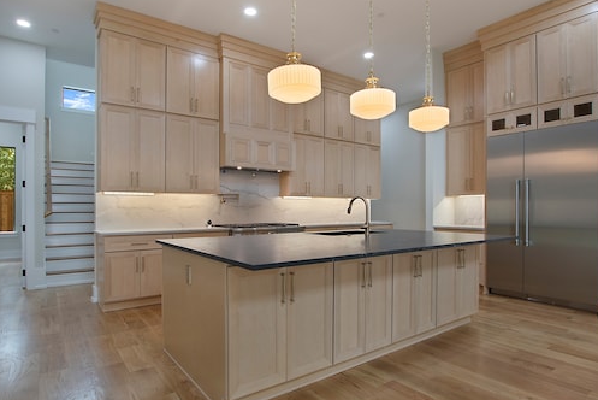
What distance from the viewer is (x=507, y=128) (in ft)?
15.0

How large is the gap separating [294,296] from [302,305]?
0.09m

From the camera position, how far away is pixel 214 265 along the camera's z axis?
6.71 feet

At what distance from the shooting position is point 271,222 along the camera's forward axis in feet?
18.9

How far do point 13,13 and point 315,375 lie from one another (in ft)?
17.3

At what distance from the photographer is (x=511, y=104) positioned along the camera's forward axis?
4522 mm

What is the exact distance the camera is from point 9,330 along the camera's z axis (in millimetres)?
3293

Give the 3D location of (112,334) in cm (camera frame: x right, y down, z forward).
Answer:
(-170, 123, 324)

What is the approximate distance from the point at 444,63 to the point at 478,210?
2.32 metres

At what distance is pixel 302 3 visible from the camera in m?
4.14

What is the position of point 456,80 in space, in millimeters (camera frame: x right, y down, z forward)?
(2373, -1800, 5432)

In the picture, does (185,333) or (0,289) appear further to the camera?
(0,289)

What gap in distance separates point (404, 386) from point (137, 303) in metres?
3.20

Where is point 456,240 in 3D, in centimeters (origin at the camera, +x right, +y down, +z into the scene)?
(128, 33, 291)

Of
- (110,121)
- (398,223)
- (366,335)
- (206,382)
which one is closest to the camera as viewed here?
(206,382)

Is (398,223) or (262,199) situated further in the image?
(398,223)

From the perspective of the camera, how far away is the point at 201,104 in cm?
485

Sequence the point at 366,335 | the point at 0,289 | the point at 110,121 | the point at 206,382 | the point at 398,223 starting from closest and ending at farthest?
the point at 206,382, the point at 366,335, the point at 110,121, the point at 0,289, the point at 398,223

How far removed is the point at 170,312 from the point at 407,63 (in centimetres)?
520

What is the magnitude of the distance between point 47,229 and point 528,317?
6.65 meters

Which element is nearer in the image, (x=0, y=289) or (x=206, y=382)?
(x=206, y=382)

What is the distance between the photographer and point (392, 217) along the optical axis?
25.8ft

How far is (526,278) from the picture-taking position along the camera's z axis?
4395 millimetres
